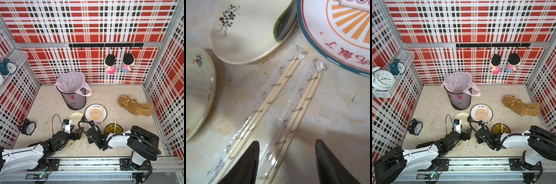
Q: Please report the distance between the lens and the worktop at pixel (x=368, y=111). Measure in cm. Number only.
A: 10.0
Q: Please report the distance between the lens and pixel (x=354, y=166). Measure in cm. Number only.
A: 9.4
Q: Please report the distance between the lens and pixel (x=270, y=83). Measure in cm. Number only.
A: 14.2
Q: Please report the distance between the lens and pixel (x=345, y=81). Measure in cm. Number only.
A: 11.4
Q: Please report the distance between the lens and pixel (x=259, y=14). Measure in cm. Number only.
A: 18.0
Q: Please report the distance between the lens and pixel (x=326, y=176). Measure in cm. Number only.
A: 8.1
Q: Is pixel (x=292, y=15) farther from the camera than pixel (x=357, y=38)?
A: yes
